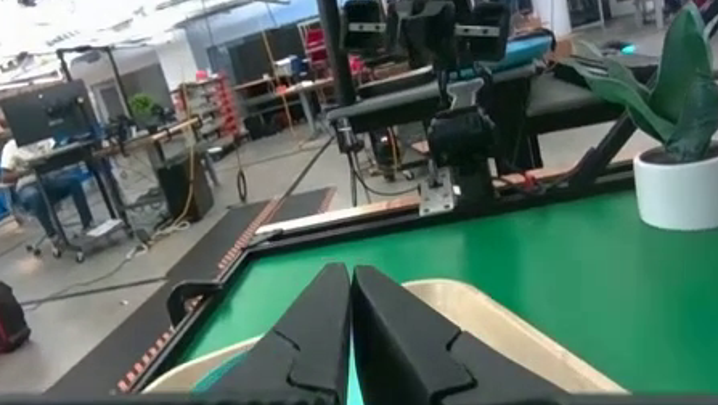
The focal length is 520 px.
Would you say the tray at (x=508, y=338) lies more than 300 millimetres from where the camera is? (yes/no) Yes.
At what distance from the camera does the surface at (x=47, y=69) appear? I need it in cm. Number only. 480.4
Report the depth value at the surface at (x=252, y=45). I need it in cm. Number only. 504.6
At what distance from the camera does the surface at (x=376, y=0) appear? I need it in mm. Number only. 592
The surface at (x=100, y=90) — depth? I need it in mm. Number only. 4609
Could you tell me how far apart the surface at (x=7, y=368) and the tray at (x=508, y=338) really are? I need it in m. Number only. 2.738
